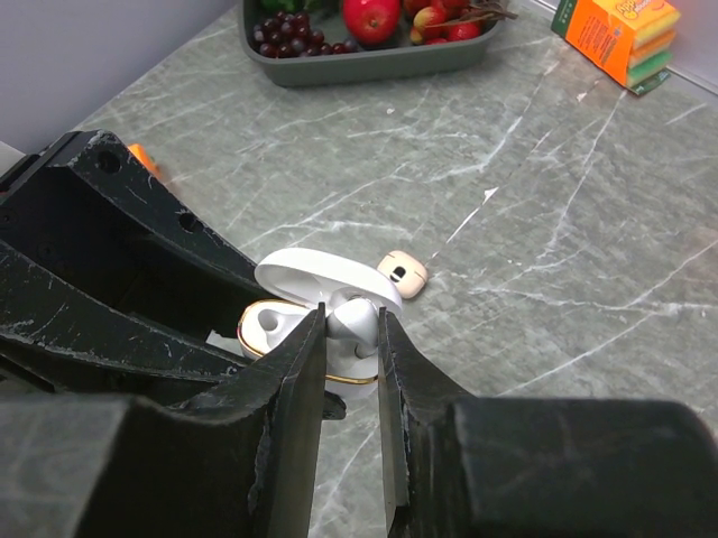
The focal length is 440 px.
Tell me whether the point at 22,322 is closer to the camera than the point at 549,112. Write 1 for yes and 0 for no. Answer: 1
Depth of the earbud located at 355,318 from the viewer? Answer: 13.1 centimetres
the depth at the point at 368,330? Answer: 12.8 centimetres
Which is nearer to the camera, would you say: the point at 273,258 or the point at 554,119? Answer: The point at 273,258
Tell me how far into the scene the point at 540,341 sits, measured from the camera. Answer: 46.7 centimetres
